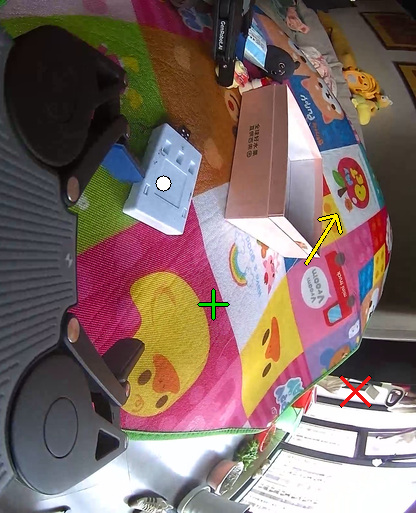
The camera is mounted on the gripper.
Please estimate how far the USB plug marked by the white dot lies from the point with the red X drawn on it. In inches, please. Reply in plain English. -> Best guess: 154.8 inches.
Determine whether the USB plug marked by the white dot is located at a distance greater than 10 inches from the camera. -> No
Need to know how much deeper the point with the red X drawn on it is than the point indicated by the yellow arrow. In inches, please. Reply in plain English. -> The point with the red X drawn on it is farther by 84.5 inches.
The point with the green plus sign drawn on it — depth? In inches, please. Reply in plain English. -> Estimated at 9.4 inches.
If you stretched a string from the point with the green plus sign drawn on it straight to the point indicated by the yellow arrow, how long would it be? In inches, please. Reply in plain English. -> Best guess: 15.0 inches.
